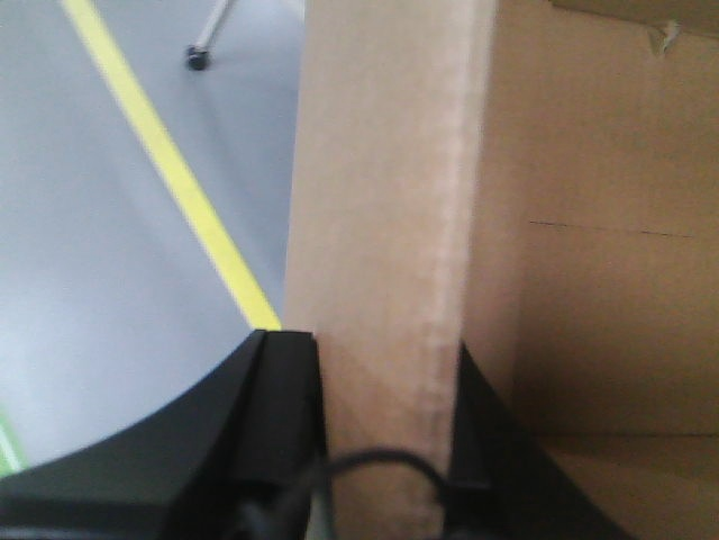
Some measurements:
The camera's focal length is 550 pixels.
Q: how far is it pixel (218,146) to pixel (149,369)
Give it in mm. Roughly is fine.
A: 501 mm.
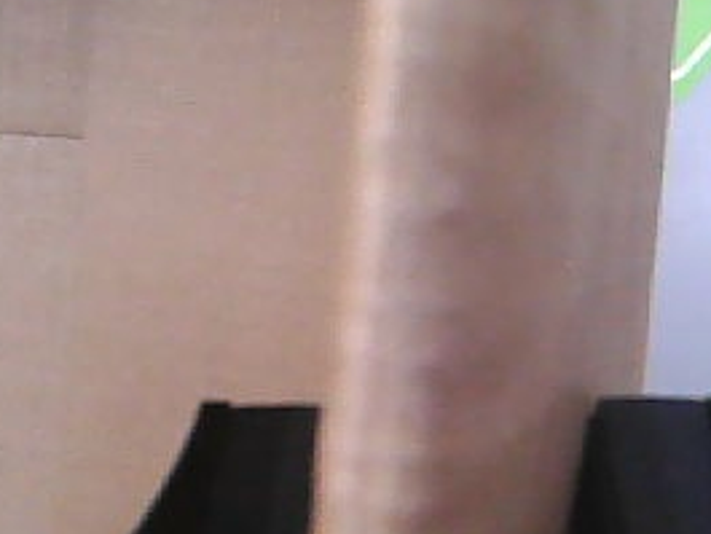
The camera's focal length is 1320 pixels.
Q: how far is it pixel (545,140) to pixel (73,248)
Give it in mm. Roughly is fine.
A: 255 mm.
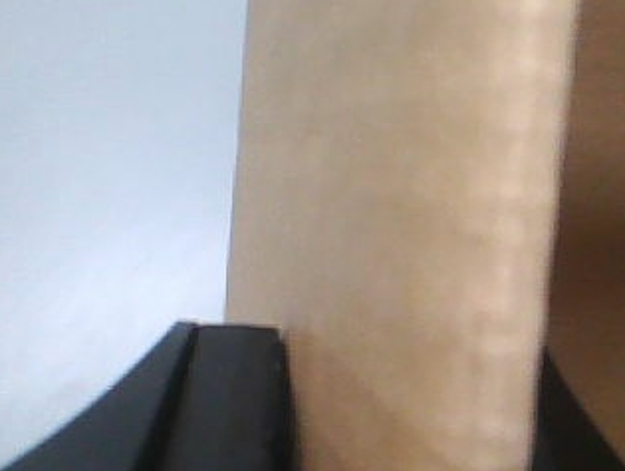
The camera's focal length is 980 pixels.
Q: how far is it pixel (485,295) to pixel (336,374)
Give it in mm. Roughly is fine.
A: 29 mm.
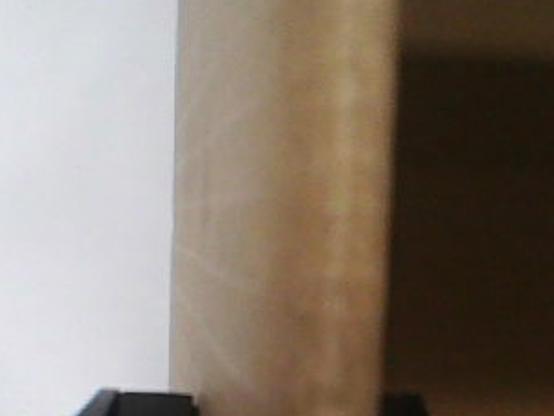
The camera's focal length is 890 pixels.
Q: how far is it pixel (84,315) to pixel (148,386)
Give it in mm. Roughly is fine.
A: 36 mm.
